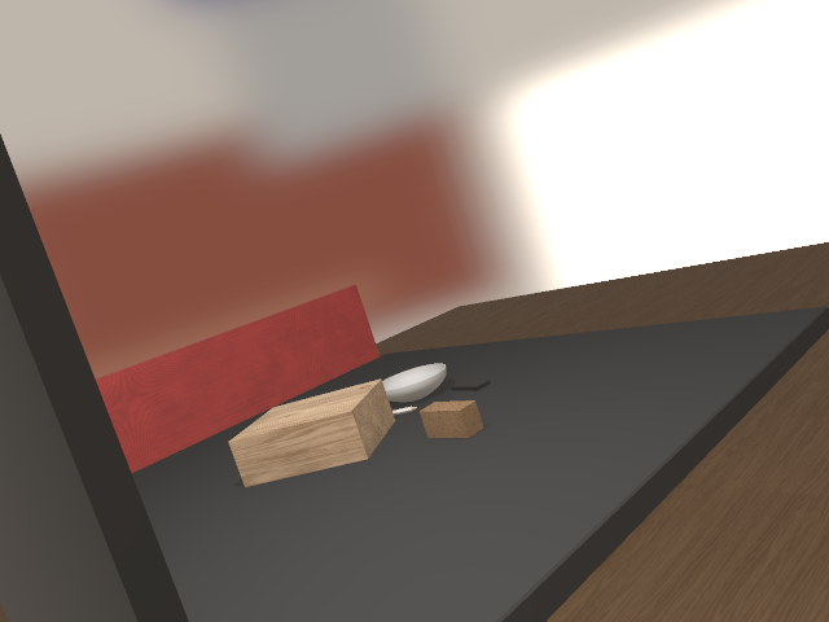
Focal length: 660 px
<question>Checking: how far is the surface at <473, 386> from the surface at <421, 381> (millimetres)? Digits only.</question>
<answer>85</answer>
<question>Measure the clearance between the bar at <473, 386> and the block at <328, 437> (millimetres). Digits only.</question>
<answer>124</answer>
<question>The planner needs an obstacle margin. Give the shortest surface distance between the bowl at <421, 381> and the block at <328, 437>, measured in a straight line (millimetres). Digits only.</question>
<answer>50</answer>
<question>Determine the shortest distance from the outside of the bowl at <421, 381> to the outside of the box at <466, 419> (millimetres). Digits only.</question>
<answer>162</answer>
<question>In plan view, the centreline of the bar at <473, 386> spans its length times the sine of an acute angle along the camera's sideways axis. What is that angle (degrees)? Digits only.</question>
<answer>35</answer>
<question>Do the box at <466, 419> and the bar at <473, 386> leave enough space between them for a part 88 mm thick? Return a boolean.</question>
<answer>True</answer>
